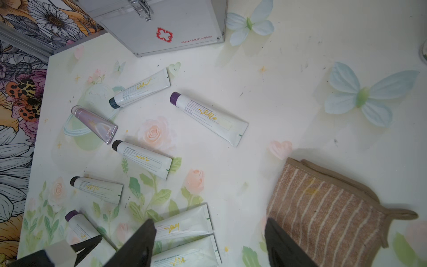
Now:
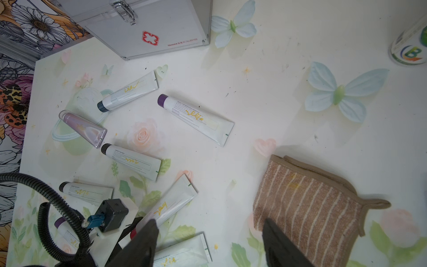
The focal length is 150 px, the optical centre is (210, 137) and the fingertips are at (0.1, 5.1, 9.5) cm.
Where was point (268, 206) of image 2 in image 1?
[283, 210]
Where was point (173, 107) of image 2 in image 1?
[186, 106]
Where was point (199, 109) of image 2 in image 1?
[212, 108]
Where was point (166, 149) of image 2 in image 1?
[177, 147]
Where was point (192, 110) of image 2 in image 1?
[205, 109]
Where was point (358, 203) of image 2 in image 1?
[382, 212]
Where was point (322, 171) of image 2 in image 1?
[342, 177]
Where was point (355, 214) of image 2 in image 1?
[377, 224]
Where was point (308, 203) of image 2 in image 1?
[326, 210]
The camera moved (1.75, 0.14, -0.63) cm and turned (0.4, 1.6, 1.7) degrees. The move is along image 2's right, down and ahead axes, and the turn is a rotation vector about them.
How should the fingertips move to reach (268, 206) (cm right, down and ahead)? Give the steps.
Same point in image 1: (283, 210)
Lens distortion: small
Corrected for the turn = (283, 210) rotated by (-0.4, -1.6, -1.7) degrees = (280, 208)
Parallax in x = 280 − 268 = 12 px
Pixels from centre = 280 − 210 = 70 px
Depth = (focal length × move right − pixels from centre × move ahead) ÷ parallax = (150 × 1.75 − 70 × (-0.63)) ÷ 12 = (262.5 − (-44.1)) ÷ 12 = 306.6 ÷ 12 = 25.6 cm
Right of the camera ≈ 9.9 cm
Down from the camera ≈ 10.9 cm
From the fingertips = (right, down, depth) − fingertips = (9.9, 10.9, 25.6) − (0.1, 5.1, 9.5) = (9.8, 5.8, 16.1) cm
Would the fingertips close on that exact spot? no
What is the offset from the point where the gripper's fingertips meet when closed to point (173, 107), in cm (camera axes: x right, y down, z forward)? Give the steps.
Same point in image 1: (186, 106)
Lens distortion: small
Corrected for the turn = (186, 106) rotated by (-0.4, -1.6, -1.7) degrees = (181, 108)
Parallax in x = 181 − 173 = 8 px, too small to triangulate
Estimated depth ≈ 32.2 cm
Right of the camera ≈ -7.9 cm
Down from the camera ≈ -5.9 cm
From the fingertips = (right, down, depth) − fingertips = (-7.9, -5.9, 32.2) − (0.1, 5.1, 9.5) = (-8.0, -11.0, 22.7) cm
Would the fingertips close on that exact spot? no
